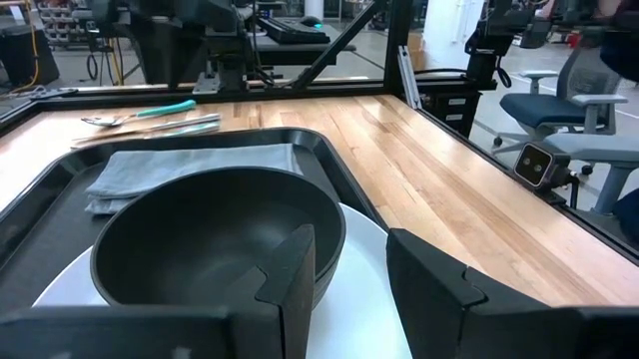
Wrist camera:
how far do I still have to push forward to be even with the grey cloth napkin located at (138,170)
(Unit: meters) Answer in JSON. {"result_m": 0.290}
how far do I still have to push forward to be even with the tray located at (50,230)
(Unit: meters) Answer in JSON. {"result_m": 0.199}
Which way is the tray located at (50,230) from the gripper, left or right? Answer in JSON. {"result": "left"}
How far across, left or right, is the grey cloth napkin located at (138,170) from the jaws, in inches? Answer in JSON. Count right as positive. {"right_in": -9.6}
